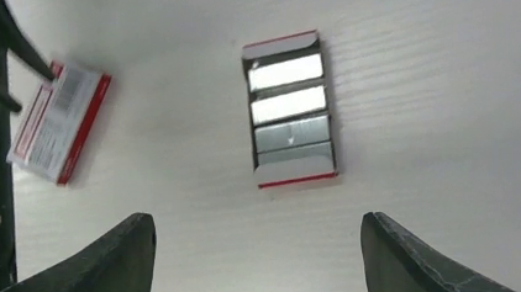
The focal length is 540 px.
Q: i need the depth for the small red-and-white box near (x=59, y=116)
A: 29.9 cm.
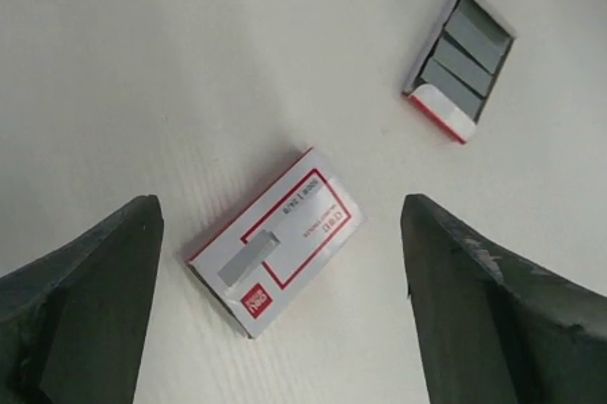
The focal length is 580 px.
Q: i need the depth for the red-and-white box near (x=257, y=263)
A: 21.8 cm.
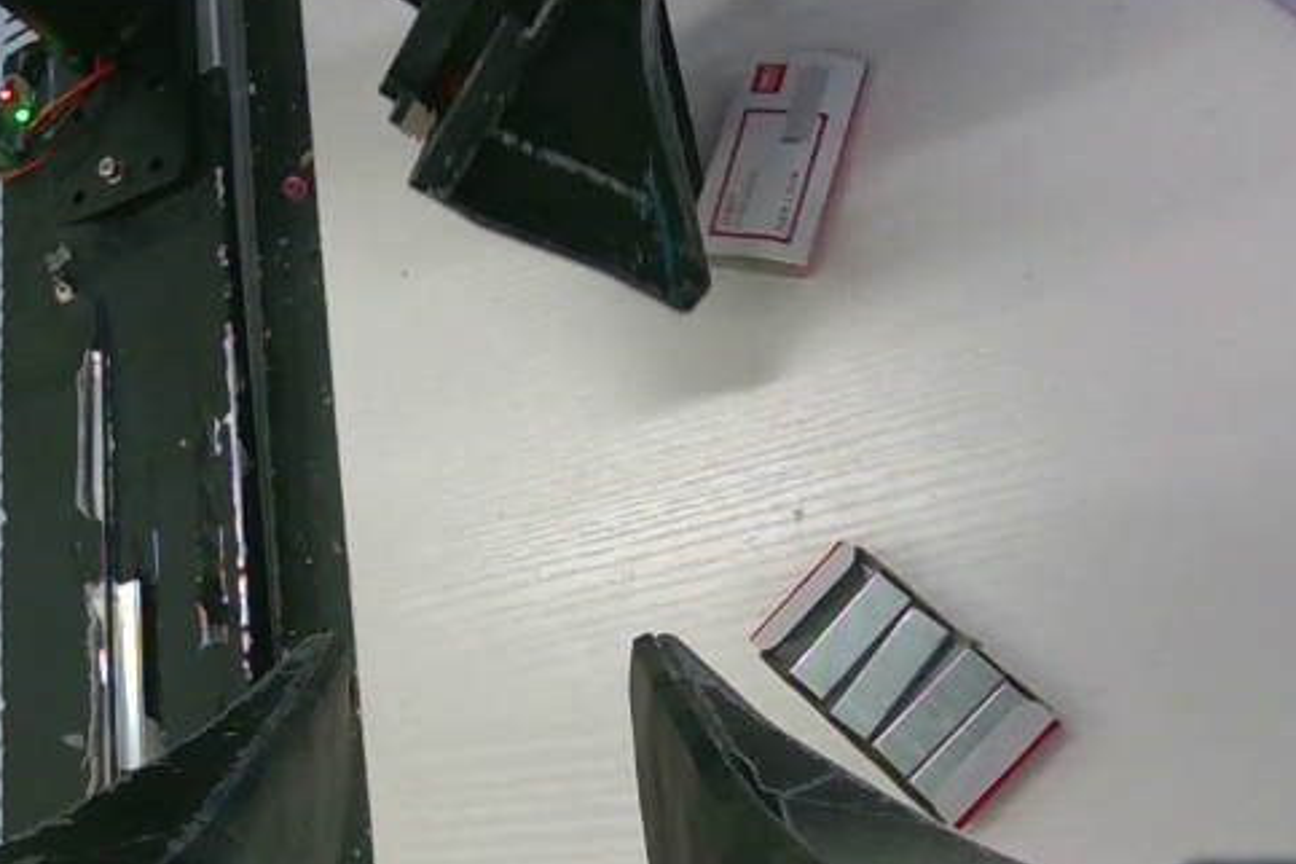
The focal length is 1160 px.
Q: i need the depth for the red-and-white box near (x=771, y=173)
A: 35.8 cm.
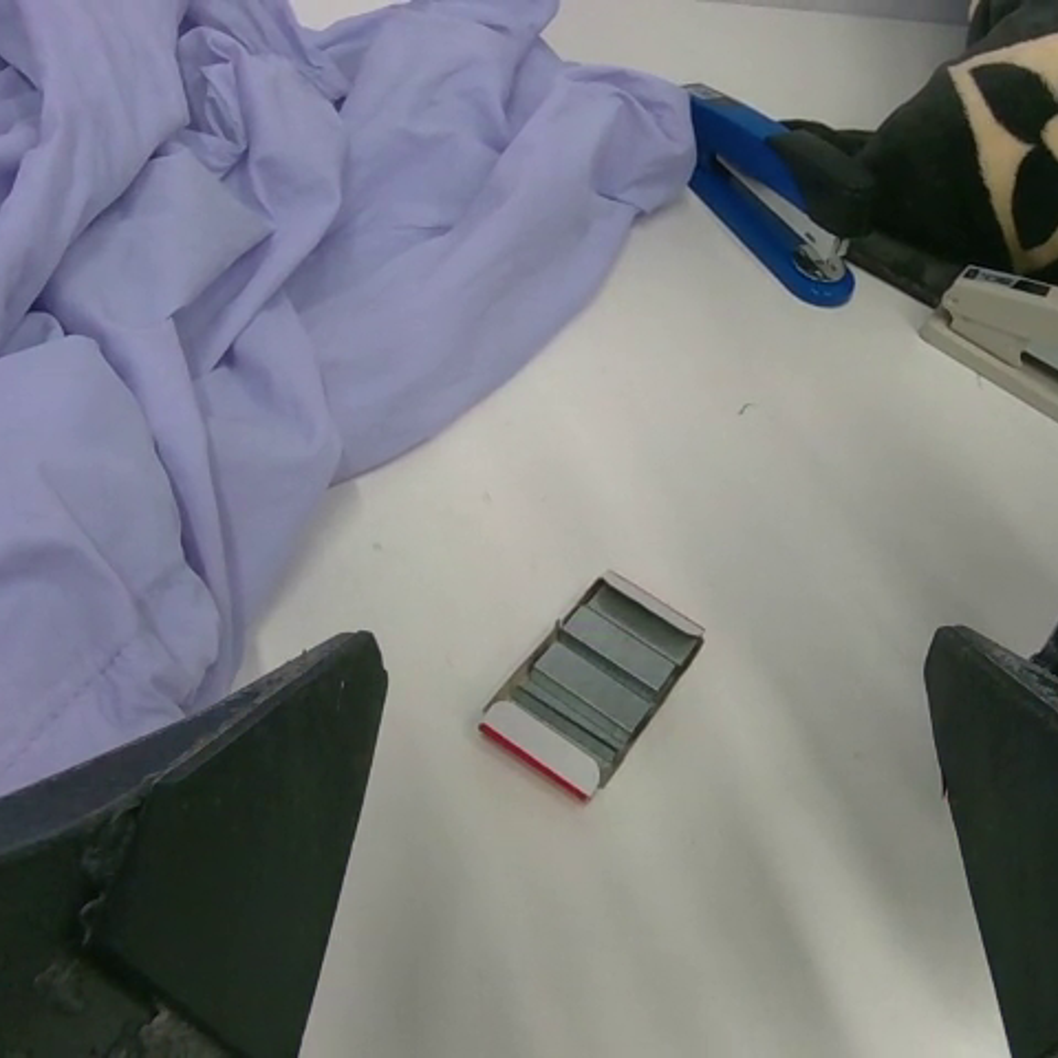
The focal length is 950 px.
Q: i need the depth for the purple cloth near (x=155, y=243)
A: 27.0 cm.
